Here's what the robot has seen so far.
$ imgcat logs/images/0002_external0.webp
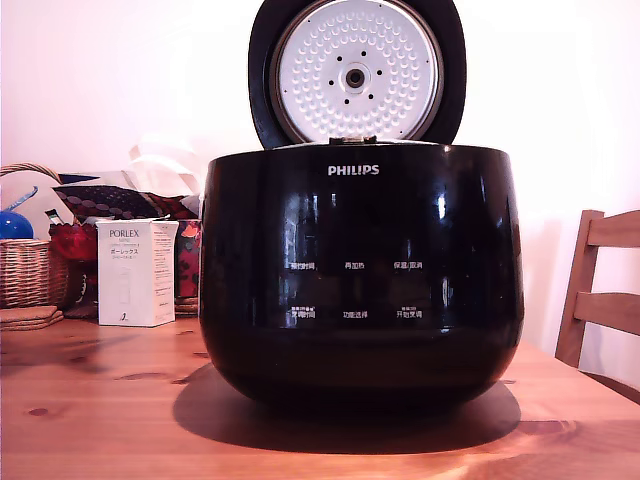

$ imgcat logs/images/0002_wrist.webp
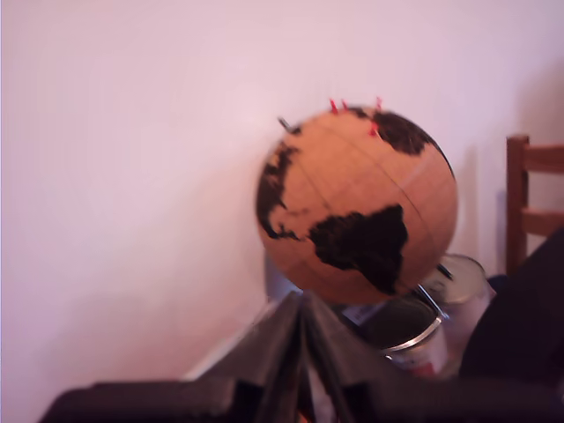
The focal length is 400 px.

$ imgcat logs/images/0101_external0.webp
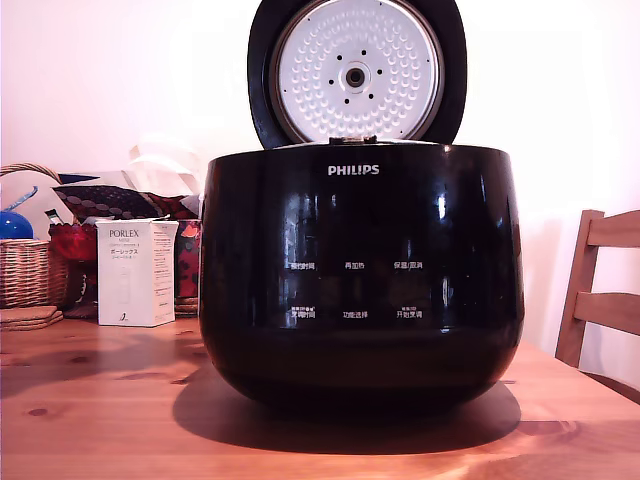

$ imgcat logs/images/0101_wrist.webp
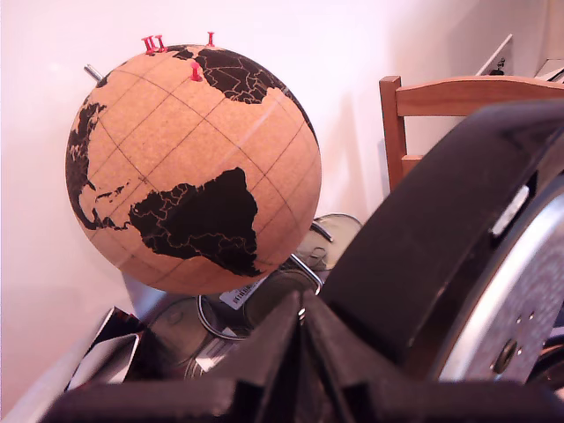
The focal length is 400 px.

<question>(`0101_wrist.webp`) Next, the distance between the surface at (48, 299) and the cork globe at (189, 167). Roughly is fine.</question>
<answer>29 centimetres</answer>
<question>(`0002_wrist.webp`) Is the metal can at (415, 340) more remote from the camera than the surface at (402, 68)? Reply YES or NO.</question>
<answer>NO</answer>
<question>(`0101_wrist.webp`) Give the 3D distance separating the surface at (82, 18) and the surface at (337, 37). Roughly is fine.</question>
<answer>43 centimetres</answer>
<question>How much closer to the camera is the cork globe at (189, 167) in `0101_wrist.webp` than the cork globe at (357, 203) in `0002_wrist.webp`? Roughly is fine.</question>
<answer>9 centimetres</answer>
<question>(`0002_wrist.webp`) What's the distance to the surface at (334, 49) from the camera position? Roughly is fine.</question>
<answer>60 centimetres</answer>
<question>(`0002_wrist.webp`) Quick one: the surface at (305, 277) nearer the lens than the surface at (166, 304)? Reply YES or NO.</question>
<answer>YES</answer>
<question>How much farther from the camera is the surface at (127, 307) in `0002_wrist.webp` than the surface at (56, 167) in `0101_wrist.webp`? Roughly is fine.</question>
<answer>9 centimetres</answer>
